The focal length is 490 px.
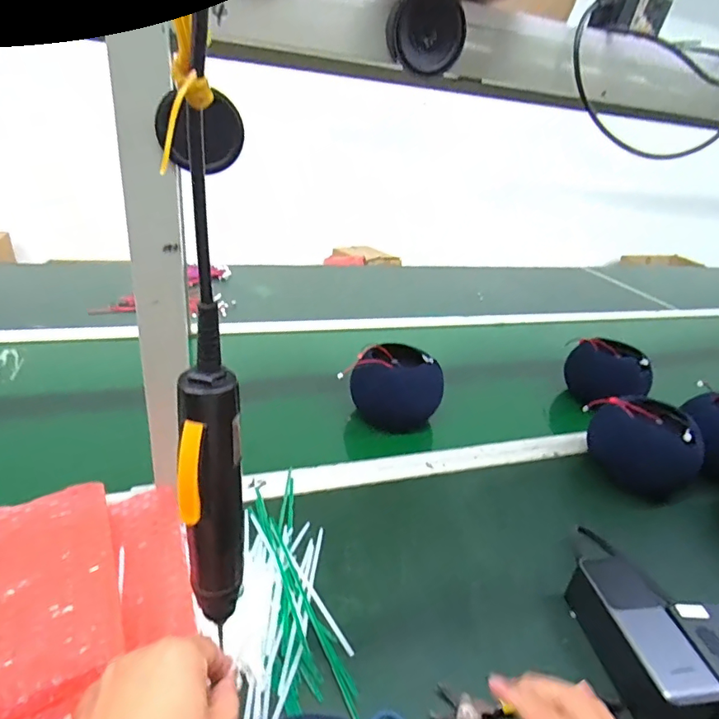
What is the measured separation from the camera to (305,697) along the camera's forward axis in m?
0.378

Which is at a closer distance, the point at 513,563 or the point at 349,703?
the point at 349,703

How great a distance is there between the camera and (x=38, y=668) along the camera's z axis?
0.357 metres

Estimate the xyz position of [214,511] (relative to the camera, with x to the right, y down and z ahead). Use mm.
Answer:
(-84, 88, 287)

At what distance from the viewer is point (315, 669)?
39.8 centimetres

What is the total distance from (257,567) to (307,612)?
6.4cm

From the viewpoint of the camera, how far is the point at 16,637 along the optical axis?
0.371 m

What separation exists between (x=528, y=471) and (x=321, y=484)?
288 millimetres

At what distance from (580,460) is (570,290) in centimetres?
99.7

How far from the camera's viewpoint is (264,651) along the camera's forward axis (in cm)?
40.1

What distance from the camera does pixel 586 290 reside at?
1555mm

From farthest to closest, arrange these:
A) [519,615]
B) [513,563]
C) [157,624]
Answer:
[513,563] > [519,615] > [157,624]

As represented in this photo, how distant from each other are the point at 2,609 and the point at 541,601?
467 mm

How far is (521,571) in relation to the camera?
0.505m

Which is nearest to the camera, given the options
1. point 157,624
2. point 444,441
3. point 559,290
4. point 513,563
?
point 157,624

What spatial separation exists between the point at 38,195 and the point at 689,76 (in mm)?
2305

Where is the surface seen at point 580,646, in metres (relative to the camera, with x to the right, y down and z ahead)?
(0.200, 0.260, 0.441)

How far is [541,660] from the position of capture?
1.410ft

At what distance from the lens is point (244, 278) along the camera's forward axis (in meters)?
1.259

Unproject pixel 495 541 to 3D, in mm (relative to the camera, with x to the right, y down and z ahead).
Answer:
(150, 201, 540)

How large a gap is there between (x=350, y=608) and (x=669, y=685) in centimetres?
25.6

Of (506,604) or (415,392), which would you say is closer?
(506,604)
